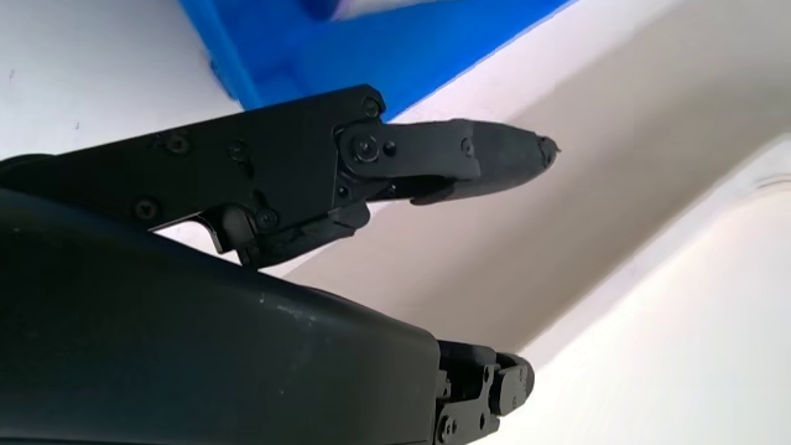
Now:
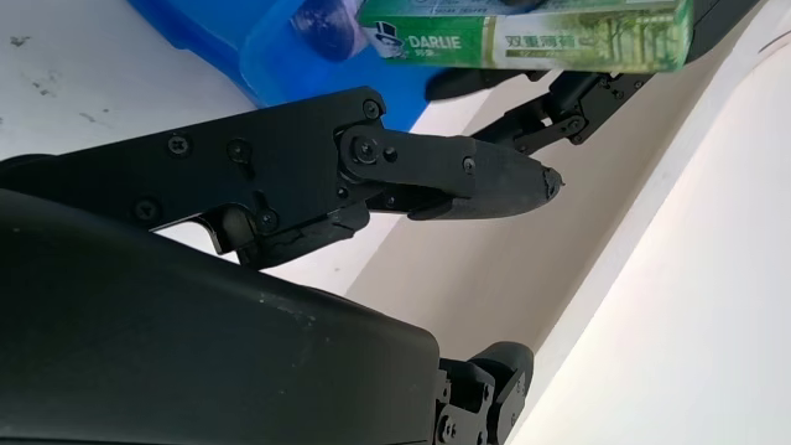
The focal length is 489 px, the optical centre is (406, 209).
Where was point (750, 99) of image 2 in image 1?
[738, 229]
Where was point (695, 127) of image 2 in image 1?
[677, 237]
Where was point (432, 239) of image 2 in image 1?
[382, 263]
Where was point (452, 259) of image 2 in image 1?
[395, 290]
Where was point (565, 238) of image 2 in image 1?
[515, 306]
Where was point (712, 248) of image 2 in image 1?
[657, 364]
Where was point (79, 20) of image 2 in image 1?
out of view
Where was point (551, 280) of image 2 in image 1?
[487, 344]
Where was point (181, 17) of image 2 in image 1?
out of view
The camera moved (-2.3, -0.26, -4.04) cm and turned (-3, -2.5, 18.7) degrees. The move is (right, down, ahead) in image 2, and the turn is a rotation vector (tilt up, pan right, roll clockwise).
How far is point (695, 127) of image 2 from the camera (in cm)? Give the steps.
Match in image 1: (677, 237)
Lens distortion: small
Without the rotation = (677, 237) rotated by (3, 2.5, -18.7) degrees = (696, 118)
Parallax in y = 118 - 127 = -9 px, too small to triangulate
Depth by eye ≈ 62.5 cm
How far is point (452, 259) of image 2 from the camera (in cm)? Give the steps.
Match in image 1: (395, 290)
Lens distortion: small
Without the rotation = (395, 290) rotated by (3, 2.5, -18.7) degrees = (438, 260)
Parallax in x = 438 - 452 = -14 px
Pixels from centre = 438 - 406 = 32 px
Depth = (focal length * move right - pixels from centre * move ahead) / parallax = (489 * (-2.3) - 32 * (-4.04)) / (-14) = (-1124.7 - (-129.28)) / (-14) = -995.42 / (-14) = 71.1 cm
